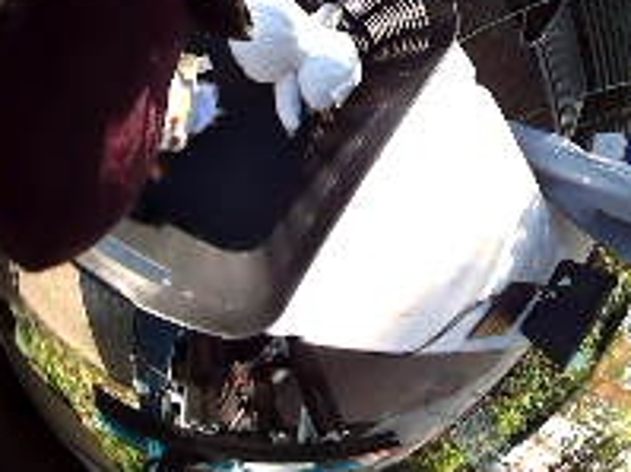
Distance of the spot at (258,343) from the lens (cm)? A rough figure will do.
65 centimeters.

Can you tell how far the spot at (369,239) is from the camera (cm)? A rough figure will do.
38 centimeters.

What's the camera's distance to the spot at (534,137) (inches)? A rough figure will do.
20 inches.

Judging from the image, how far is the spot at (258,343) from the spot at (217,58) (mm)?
634 millimeters.

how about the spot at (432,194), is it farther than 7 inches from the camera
Yes.

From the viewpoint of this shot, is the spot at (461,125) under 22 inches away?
Yes.

